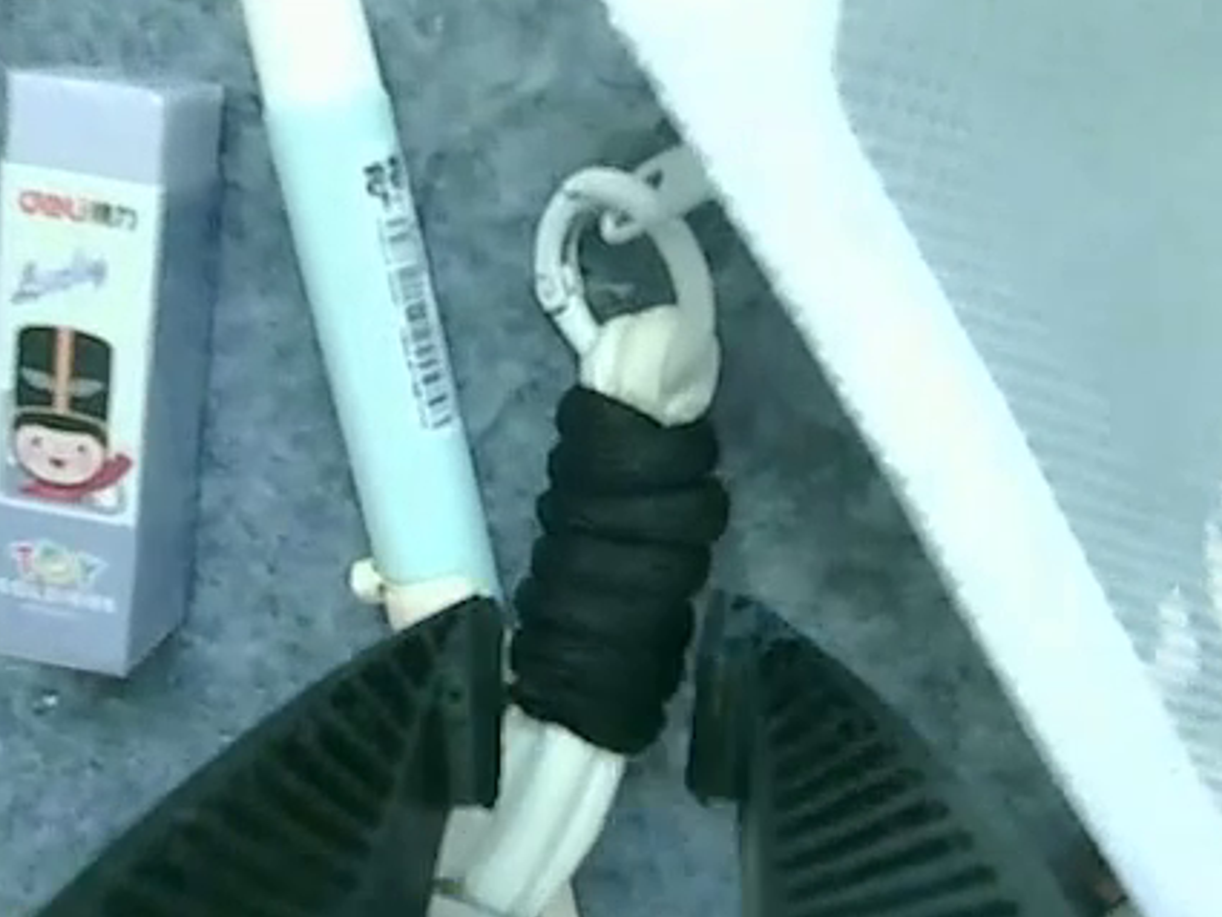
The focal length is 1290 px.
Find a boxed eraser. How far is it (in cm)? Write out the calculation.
Position in the image: (107, 191)
Edge pixels: (79, 669), (116, 75)
Size in the image = √((116 - 79)² + (669 - 75)²) = 595 px
Real size ≈ 5.9 cm
Distance from the camera = focal length × real size / size in the image = 1290 × 5.9 / 595 = 12.8 cm
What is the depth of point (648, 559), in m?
0.122
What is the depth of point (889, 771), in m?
0.102
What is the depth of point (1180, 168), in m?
0.124
